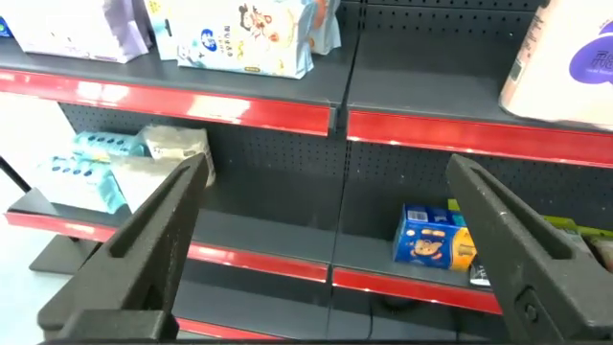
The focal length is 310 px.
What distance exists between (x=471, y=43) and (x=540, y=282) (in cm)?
64.0

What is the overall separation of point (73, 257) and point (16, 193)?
396 mm

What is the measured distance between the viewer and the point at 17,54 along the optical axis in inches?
21.53

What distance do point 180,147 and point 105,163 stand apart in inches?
9.18

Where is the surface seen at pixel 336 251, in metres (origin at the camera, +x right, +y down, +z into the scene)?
(0.071, 0.172, 0.737)

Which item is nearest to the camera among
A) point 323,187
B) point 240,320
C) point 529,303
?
point 529,303

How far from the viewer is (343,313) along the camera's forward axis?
3.350ft

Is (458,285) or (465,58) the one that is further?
(458,285)

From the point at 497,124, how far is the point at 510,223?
0.367 metres

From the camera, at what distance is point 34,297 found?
4.614 ft

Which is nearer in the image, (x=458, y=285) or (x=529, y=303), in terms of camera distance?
(x=529, y=303)

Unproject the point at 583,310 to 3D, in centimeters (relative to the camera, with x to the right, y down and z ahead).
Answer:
(5.7, 2.7, 6.3)

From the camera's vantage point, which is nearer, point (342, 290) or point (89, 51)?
point (89, 51)

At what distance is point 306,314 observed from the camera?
40.22 inches

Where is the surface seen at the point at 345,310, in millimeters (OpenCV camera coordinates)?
(128, 434, 1028)

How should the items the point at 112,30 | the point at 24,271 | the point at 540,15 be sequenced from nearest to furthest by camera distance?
the point at 540,15 < the point at 112,30 < the point at 24,271

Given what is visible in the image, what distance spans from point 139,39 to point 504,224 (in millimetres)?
622

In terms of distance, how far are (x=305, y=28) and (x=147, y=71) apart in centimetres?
26.1

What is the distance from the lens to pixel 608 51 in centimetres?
32.8

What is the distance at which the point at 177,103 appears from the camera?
463 mm

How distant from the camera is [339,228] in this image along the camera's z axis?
2.580 ft

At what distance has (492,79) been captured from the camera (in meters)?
0.479

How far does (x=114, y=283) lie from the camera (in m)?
0.069
